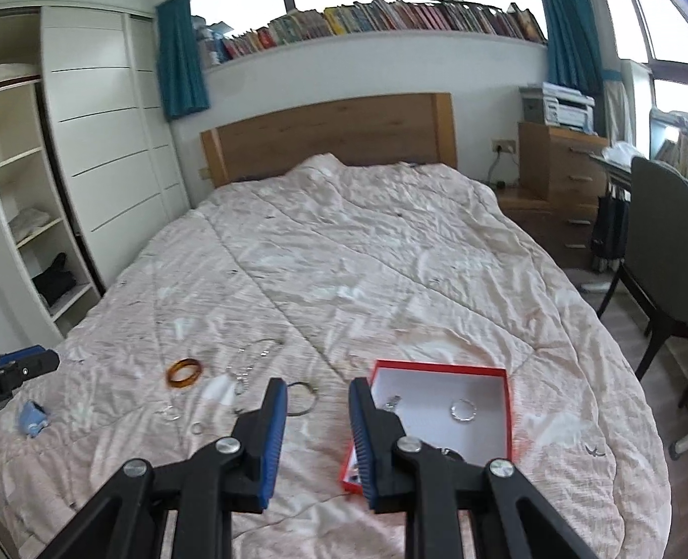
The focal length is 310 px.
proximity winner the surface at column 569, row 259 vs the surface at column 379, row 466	the surface at column 379, row 466
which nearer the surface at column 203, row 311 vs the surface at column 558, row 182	the surface at column 203, row 311
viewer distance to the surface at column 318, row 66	61.1 inches
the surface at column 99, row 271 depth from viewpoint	45.5 inches
